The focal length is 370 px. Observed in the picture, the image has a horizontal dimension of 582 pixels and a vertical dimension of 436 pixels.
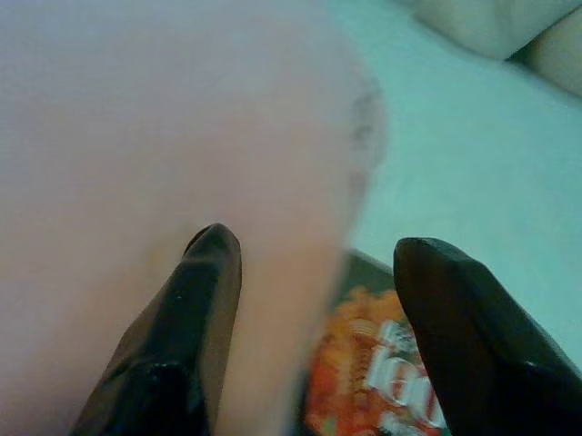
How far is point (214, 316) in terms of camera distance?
6.7 centimetres

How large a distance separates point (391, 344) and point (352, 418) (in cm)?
4.5

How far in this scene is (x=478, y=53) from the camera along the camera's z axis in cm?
85.1

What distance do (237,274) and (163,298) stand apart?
0.112ft

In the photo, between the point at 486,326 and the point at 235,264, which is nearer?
the point at 486,326

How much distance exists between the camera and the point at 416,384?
0.188m

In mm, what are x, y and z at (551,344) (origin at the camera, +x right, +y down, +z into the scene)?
(43, 22, 61)

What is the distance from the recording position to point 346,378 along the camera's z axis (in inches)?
6.96

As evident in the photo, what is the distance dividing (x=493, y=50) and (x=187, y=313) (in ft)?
3.332

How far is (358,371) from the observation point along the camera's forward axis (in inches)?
7.12

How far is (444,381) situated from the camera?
2.93 inches

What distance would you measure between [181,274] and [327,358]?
0.416 ft

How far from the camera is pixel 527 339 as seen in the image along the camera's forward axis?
0.199 ft

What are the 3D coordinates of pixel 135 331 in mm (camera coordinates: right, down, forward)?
(-27, 20, 63)

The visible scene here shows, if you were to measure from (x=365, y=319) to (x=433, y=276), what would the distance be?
12.3cm

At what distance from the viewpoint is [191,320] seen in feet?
0.207

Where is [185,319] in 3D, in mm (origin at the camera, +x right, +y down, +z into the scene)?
(-18, 18, 63)

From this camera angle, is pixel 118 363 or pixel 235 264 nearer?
pixel 118 363

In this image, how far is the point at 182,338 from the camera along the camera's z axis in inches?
2.36

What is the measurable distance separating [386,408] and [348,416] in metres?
0.021
